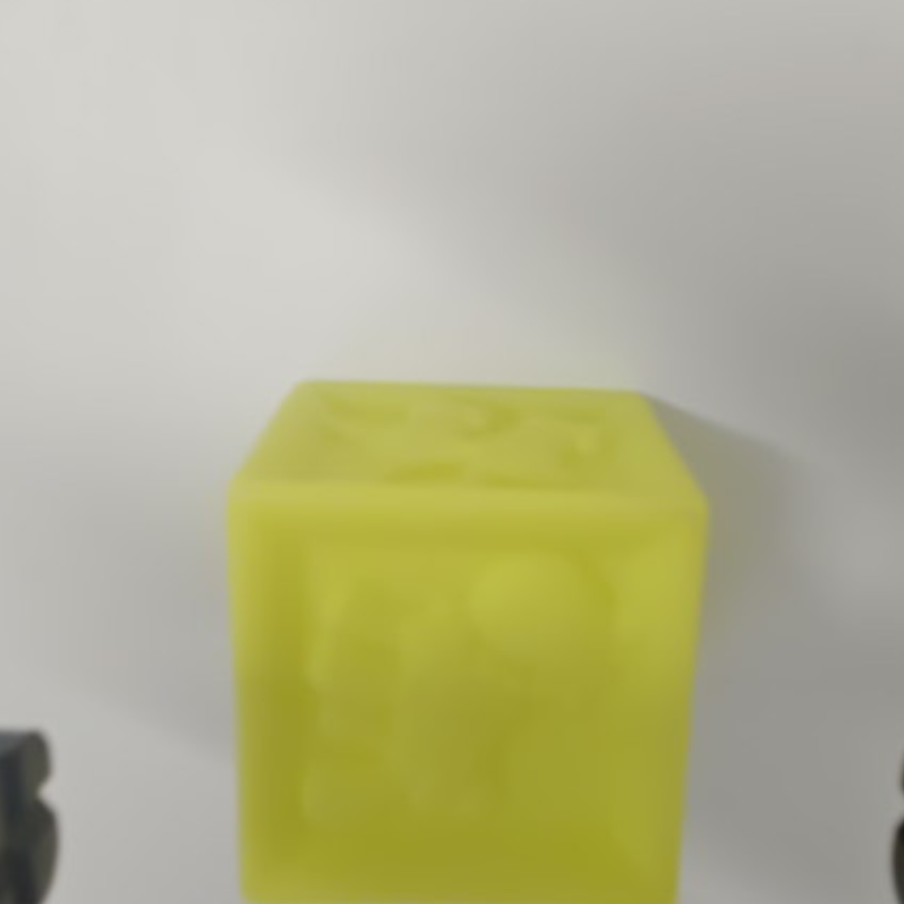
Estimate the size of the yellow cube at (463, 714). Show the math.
True size ≈ 7.1 cm
Endpoints: (460, 902), (469, 388)
Size in the image = √((469 − 460)² + (902 − 388)²) = 514 px
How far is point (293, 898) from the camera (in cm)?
12.9
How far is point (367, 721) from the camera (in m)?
0.126
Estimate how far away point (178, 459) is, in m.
0.168
